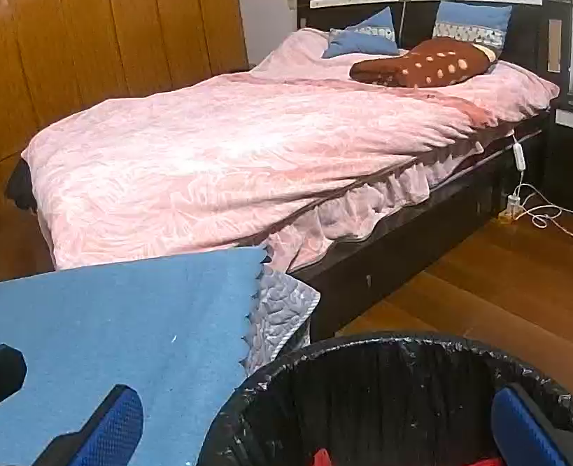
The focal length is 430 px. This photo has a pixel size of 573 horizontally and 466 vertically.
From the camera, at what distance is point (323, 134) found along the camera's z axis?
105.6cm

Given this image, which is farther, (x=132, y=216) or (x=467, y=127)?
(x=467, y=127)

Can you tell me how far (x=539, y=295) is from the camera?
1136mm

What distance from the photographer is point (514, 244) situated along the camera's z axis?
1392mm

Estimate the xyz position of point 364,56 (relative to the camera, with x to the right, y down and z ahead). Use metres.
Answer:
(0.381, -0.909, 2.043)

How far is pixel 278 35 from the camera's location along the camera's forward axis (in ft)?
10.472

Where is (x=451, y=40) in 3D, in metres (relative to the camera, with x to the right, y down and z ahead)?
(0.724, -0.888, 1.702)

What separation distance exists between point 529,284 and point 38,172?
1620 millimetres

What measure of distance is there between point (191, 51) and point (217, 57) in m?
0.259

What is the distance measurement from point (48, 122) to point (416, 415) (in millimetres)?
3238

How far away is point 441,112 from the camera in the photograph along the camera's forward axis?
1.217 metres

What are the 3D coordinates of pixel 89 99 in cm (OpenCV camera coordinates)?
(-151.5, -104.3, 293.7)

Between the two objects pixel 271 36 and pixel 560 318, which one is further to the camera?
pixel 271 36

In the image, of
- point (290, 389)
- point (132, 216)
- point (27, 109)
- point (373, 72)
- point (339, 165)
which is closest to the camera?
point (290, 389)

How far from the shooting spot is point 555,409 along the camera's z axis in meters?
0.311

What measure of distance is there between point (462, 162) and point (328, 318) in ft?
2.228

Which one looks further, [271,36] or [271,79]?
[271,36]

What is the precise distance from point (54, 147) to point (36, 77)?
1.720m

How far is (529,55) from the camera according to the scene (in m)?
1.628

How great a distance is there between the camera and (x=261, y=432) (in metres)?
0.350

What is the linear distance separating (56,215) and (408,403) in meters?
0.796

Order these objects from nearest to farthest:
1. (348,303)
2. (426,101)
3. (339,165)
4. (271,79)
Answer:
(339,165), (348,303), (426,101), (271,79)

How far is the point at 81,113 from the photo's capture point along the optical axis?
1868 millimetres
